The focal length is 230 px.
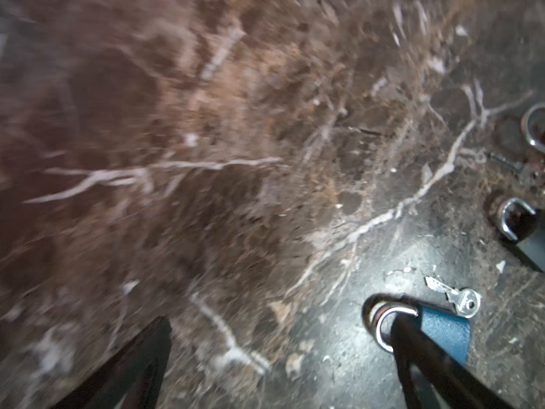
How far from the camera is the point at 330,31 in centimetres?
16.0

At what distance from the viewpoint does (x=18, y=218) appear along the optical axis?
0.156 meters

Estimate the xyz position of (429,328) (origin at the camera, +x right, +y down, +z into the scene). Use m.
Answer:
(0.102, 0.075, 0.149)

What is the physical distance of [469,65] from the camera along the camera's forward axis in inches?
6.39

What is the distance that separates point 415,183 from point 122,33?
22.7 cm

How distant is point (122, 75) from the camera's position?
0.157 m

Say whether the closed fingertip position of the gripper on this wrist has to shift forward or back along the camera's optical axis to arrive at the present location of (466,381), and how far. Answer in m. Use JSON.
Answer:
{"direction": "back", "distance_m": 0.035}

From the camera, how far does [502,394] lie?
0.163m

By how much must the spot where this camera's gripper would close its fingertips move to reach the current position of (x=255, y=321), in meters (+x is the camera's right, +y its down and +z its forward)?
(-0.013, 0.027, 0.064)

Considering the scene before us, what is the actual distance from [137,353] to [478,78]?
0.825ft

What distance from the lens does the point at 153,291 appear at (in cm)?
15.8

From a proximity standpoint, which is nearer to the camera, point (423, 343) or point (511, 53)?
point (423, 343)

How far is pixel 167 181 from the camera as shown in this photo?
158 mm

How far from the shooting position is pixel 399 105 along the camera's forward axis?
0.529ft

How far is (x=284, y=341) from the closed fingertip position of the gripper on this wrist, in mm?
76

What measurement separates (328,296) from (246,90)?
14.6cm

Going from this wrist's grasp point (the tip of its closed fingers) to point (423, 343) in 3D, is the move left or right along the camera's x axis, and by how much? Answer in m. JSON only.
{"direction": "right", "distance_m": 0.048}

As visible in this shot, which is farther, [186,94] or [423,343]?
[186,94]

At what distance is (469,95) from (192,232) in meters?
0.220

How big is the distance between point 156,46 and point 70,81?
61 millimetres

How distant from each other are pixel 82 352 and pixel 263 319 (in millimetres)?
120

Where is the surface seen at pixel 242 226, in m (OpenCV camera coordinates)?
(-0.021, 0.014, 0.159)

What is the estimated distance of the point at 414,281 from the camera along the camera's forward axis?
6.39 inches

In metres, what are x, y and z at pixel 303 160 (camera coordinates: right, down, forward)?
(0.022, -0.029, 0.160)
